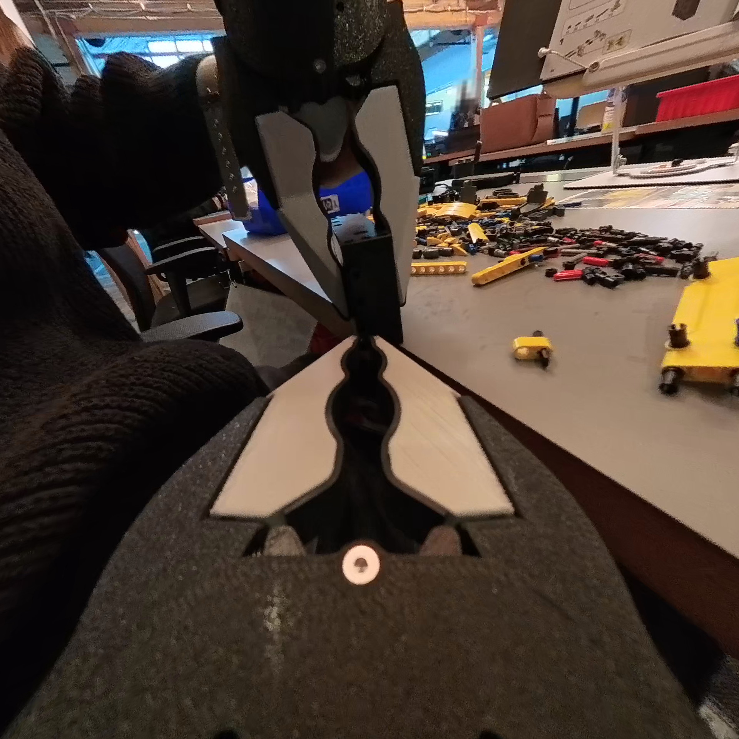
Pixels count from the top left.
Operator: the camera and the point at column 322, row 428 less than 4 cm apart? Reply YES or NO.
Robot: NO
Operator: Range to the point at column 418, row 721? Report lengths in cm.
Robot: about 3.8 cm
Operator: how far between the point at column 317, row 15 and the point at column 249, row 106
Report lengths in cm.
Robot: about 4.7 cm
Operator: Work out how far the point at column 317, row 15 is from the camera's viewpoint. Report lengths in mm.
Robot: about 135 mm
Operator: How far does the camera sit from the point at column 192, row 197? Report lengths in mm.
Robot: about 289 mm
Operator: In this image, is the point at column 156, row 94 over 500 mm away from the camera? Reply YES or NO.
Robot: NO
